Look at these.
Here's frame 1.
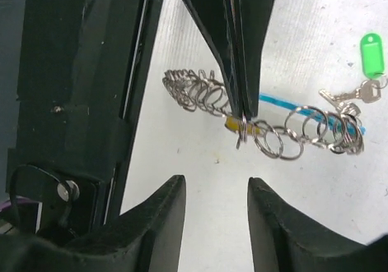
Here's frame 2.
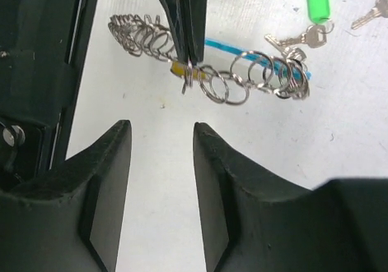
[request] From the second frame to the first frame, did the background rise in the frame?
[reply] no
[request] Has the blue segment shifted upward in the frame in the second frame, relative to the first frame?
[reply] yes
